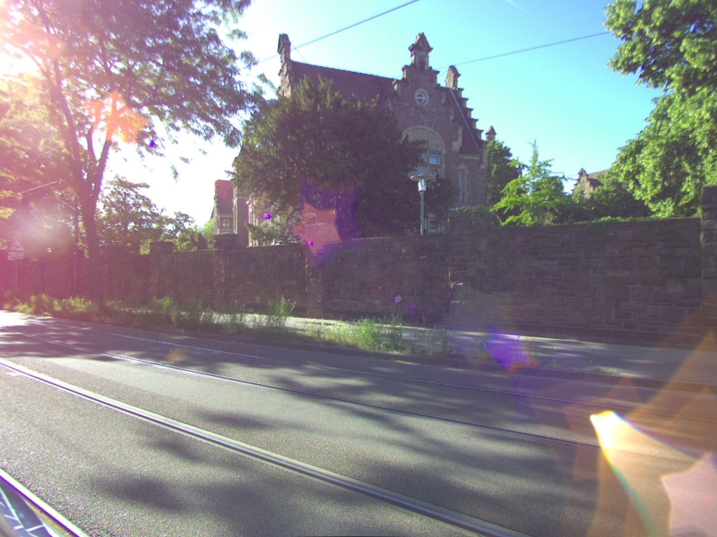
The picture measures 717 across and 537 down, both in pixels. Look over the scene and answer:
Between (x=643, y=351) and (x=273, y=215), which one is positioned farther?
(x=273, y=215)

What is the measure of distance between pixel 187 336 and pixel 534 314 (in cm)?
820

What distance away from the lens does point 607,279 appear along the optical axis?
8.74 meters

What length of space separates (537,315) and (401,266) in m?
3.53

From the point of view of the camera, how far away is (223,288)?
53.1 ft

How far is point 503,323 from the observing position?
985 centimetres

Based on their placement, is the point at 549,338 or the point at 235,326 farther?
the point at 235,326

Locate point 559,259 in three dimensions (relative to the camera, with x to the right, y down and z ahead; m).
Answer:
(4.13, -0.18, 9.23)

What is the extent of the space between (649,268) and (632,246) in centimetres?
47

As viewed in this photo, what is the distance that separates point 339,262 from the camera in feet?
42.4

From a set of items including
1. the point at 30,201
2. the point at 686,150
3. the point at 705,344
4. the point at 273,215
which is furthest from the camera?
the point at 30,201

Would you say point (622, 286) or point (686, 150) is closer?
point (622, 286)

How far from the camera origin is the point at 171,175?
19609mm

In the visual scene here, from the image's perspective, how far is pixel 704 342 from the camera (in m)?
7.74

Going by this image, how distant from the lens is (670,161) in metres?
14.6

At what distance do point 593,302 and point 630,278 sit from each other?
770 mm

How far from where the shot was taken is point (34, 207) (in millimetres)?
38040

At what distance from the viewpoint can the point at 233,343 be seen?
32.8 feet

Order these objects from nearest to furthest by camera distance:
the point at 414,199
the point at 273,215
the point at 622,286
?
the point at 622,286 → the point at 414,199 → the point at 273,215

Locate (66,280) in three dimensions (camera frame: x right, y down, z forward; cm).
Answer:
(-1670, 69, 2535)

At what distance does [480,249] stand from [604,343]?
3127 mm

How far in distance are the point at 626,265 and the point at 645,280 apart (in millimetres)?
403

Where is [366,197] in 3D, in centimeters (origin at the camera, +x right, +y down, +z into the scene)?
(39, -332, 2134)
